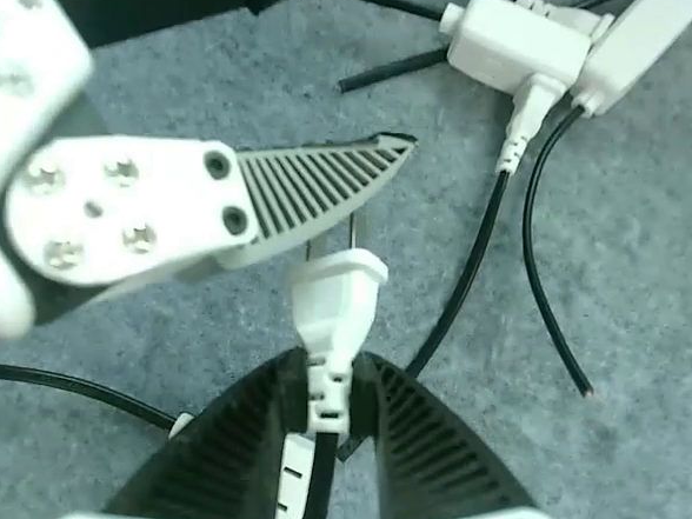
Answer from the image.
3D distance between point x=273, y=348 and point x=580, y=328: 0.121 m
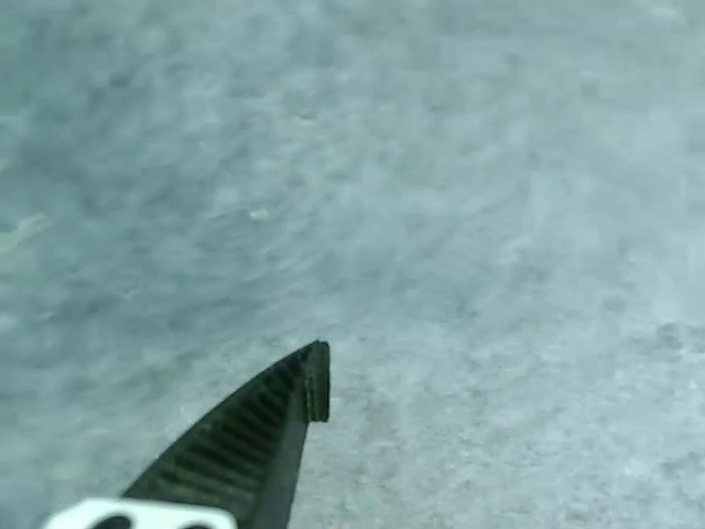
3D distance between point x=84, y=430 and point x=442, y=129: 0.131 m
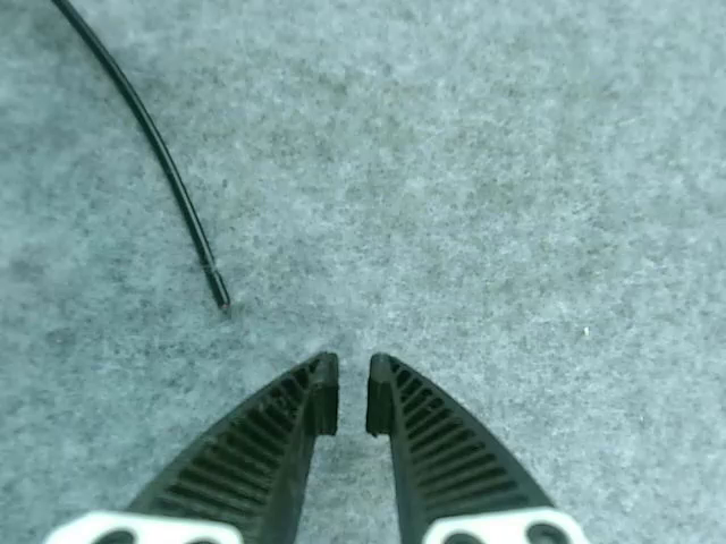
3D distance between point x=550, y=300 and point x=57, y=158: 0.139 m
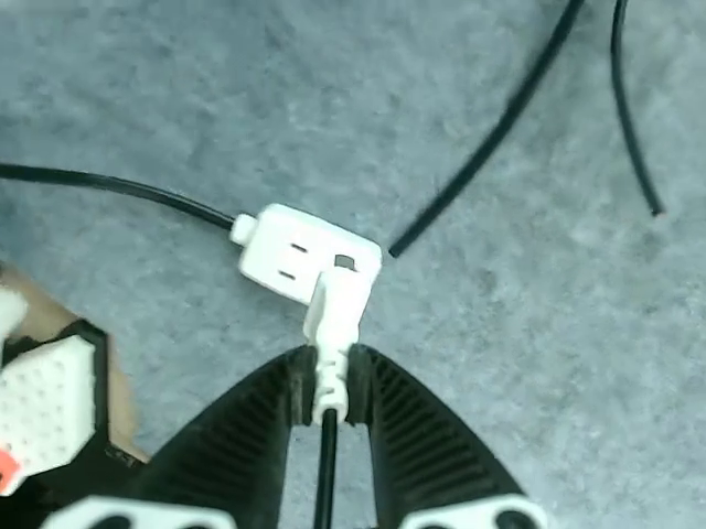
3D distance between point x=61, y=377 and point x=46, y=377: 0.006 m
